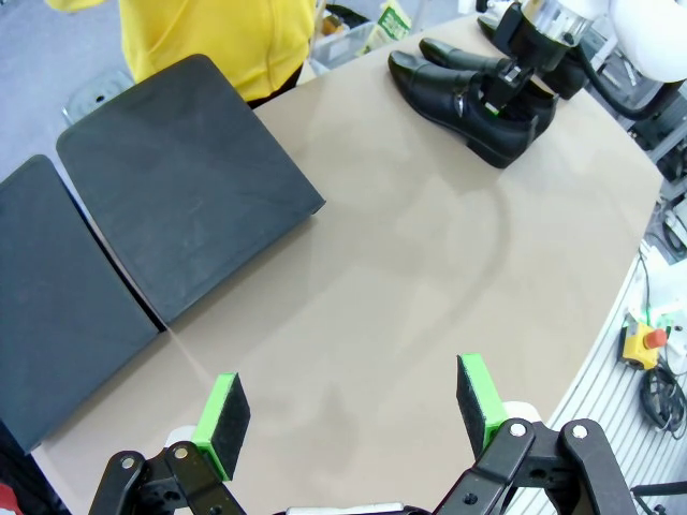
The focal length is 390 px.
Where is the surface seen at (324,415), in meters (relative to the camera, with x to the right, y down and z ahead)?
(-0.023, 0.165, 0.402)

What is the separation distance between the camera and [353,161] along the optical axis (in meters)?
0.528

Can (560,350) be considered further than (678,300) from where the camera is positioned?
No

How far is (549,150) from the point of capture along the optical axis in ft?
2.027

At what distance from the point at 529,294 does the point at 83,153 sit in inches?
22.98

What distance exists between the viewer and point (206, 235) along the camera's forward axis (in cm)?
37.6

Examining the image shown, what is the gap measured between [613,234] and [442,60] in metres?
0.432

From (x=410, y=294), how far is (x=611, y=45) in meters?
1.881

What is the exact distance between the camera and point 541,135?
0.630 m

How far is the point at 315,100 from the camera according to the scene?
1.828 ft

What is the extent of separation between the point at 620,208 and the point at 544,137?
20.3cm

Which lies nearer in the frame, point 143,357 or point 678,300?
point 143,357

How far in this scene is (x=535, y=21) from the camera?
37.7 centimetres

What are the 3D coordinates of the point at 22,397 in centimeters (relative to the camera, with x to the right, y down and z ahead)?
(-32.9, 13.5, 27.8)

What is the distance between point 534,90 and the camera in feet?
1.764

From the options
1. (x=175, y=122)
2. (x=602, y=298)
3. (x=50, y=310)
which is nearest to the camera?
(x=50, y=310)

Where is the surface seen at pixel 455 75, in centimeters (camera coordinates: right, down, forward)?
(16.8, -29.0, 53.7)

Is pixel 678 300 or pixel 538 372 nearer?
pixel 538 372

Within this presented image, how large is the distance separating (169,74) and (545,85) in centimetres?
72.6

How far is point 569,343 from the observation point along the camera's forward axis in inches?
19.08

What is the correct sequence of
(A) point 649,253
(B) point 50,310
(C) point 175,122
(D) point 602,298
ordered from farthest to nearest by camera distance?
1. (A) point 649,253
2. (D) point 602,298
3. (C) point 175,122
4. (B) point 50,310

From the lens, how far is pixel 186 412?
1.231ft
